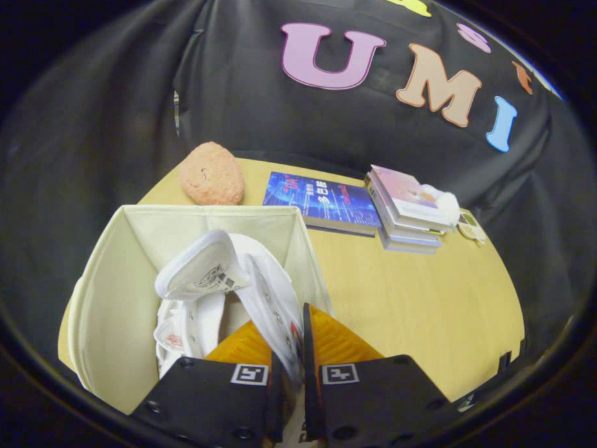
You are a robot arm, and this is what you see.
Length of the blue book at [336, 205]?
approx. 259mm
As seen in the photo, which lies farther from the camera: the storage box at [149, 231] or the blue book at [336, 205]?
the blue book
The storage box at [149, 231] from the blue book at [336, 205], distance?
approx. 372mm
